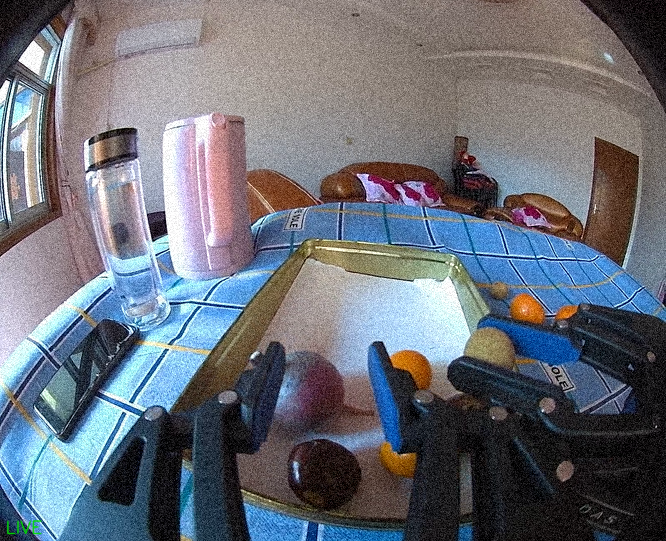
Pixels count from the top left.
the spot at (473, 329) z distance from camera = 213 mm.
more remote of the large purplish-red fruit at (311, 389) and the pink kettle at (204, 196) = The pink kettle.
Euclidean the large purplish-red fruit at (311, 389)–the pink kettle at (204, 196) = 241 mm.
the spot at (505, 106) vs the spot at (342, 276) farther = The spot at (505, 106).
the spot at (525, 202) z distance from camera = 2726 mm.
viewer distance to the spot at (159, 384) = 168 mm.
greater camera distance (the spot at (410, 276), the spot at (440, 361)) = The spot at (410, 276).
